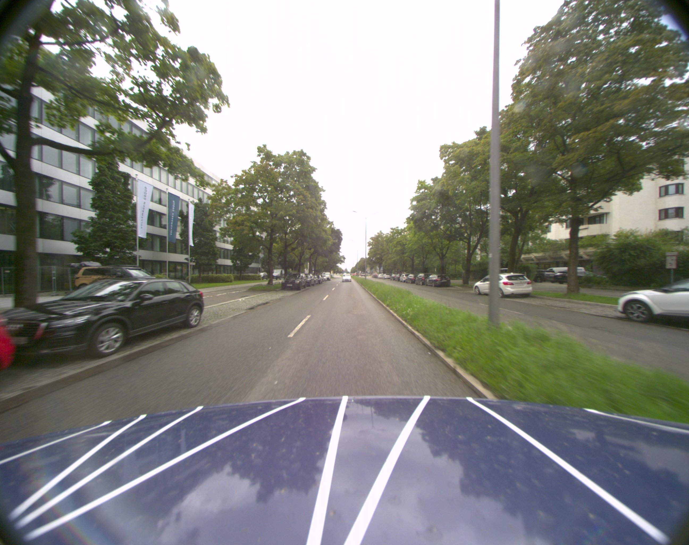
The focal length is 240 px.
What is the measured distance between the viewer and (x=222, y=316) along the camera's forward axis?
10.1 meters

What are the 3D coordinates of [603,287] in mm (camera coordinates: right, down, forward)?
(19792, 936, 18578)

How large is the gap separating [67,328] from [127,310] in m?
0.98

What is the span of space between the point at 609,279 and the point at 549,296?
991 cm

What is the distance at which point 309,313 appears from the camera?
10418 millimetres

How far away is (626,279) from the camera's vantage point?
58.2 ft

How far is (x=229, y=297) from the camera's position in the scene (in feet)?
54.0

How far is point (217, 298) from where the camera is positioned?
1573 centimetres

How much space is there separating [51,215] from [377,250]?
2690 inches

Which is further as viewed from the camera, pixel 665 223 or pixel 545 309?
pixel 665 223

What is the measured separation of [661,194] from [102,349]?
172ft

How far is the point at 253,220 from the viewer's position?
19.7m

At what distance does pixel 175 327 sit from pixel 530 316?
39.2ft

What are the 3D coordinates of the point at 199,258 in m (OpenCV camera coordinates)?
(-20.21, -2.25, 33.46)

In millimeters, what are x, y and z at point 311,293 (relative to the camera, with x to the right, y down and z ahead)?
(-2863, 1539, 20387)

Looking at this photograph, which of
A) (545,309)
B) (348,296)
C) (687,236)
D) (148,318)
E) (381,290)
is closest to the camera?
(148,318)

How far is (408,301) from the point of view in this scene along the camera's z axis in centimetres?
950

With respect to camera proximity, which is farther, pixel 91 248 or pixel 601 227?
pixel 601 227

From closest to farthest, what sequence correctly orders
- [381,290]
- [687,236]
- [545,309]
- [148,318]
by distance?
1. [148,318]
2. [545,309]
3. [381,290]
4. [687,236]

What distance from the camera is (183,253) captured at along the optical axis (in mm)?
37351

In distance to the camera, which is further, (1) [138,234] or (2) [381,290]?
(1) [138,234]

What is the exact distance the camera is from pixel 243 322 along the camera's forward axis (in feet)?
29.0

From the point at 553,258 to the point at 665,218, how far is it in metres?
11.4
